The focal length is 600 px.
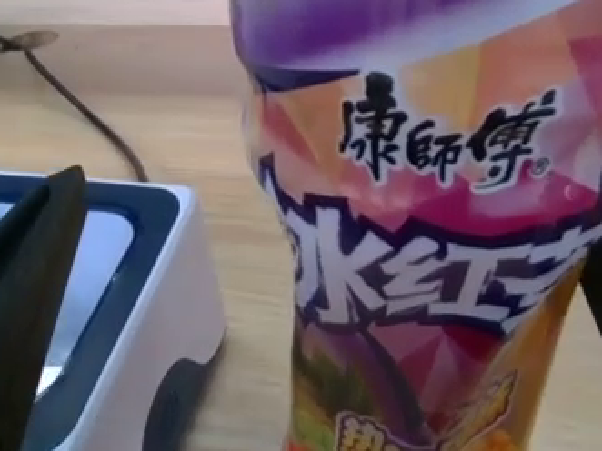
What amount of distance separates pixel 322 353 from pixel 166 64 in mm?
404

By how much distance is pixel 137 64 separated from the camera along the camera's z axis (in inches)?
18.21

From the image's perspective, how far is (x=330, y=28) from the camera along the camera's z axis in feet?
0.20

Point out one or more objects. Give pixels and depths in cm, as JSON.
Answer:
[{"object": "upright tea bottle", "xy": [473, 317], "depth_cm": 8.3}]

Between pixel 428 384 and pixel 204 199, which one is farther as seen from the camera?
pixel 204 199

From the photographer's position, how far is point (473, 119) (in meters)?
0.06

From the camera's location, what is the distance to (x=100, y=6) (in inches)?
21.09

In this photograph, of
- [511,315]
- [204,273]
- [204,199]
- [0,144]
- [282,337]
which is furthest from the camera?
[0,144]

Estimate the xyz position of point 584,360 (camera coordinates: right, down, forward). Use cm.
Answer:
(10.1, 4.8, 21.5)

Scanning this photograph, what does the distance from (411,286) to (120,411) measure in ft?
0.30

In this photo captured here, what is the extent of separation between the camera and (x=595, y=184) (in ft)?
0.23

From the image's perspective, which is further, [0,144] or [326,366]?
[0,144]

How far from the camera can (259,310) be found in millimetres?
242

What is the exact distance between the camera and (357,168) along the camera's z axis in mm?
69

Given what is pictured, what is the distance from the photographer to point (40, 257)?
0.09m

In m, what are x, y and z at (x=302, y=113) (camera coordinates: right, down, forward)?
(0.000, -0.013, 0.068)

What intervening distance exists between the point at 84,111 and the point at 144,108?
1.56 inches

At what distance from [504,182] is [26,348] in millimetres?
71
